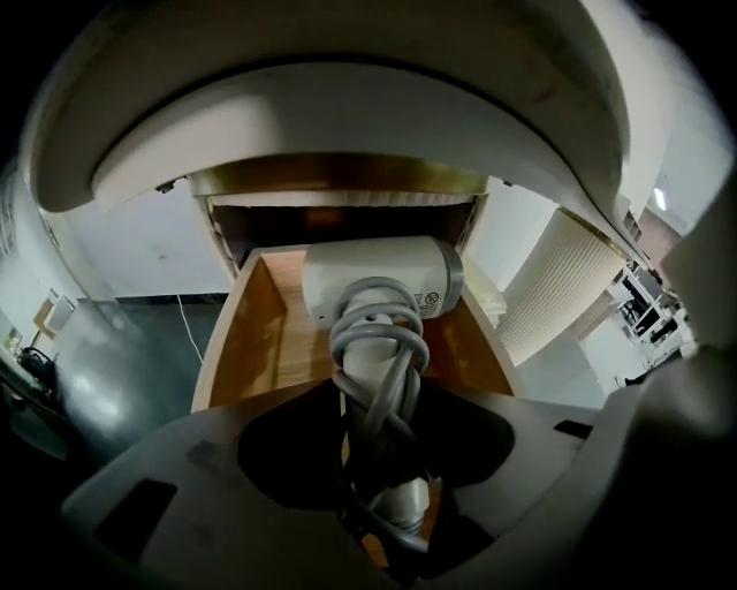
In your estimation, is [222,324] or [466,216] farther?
[466,216]

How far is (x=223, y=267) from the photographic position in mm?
149

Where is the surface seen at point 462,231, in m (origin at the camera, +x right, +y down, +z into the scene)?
(0.101, -0.070, 0.173)

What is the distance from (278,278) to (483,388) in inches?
9.46

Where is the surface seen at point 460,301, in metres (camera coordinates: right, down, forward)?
(0.083, 0.006, 0.152)

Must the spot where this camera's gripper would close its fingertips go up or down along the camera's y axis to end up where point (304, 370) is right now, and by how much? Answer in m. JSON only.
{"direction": "down", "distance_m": 0.035}

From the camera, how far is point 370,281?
0.107 meters

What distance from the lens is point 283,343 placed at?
204 millimetres

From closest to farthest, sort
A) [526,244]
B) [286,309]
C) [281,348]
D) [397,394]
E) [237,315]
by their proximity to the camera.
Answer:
[397,394]
[237,315]
[281,348]
[286,309]
[526,244]

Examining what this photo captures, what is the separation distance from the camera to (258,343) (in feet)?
0.504

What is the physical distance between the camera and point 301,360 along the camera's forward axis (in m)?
0.193

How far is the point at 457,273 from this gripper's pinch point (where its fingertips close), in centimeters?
8.5

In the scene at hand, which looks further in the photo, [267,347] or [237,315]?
[267,347]

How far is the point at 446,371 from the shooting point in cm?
17.5

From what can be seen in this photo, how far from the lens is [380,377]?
0.080m

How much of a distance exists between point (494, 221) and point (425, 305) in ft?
1.750

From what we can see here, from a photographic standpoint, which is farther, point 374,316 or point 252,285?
point 252,285

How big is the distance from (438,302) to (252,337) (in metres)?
0.164

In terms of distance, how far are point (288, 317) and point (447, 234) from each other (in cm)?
23.1

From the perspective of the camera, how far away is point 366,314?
10.0 cm

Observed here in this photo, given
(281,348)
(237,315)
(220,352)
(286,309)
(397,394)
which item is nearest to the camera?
(397,394)

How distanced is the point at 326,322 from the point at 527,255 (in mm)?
736

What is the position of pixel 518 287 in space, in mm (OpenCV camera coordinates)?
(526, -24, 511)

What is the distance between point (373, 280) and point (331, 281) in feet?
0.089

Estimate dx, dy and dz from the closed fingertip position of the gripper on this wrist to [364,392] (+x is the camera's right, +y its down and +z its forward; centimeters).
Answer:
(-1.1, -0.7, -3.4)

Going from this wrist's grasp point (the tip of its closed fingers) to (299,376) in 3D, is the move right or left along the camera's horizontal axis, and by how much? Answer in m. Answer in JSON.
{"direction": "left", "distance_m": 0.088}

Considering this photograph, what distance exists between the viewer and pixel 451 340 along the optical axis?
0.165m
